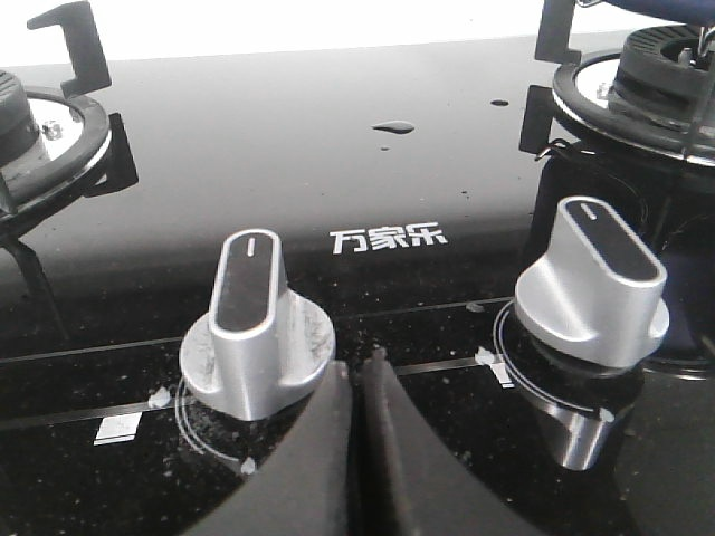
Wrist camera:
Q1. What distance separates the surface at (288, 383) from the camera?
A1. 5.6 inches

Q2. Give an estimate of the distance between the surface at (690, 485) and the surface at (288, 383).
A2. 4.1 inches

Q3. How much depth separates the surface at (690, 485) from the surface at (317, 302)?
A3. 2.4 inches

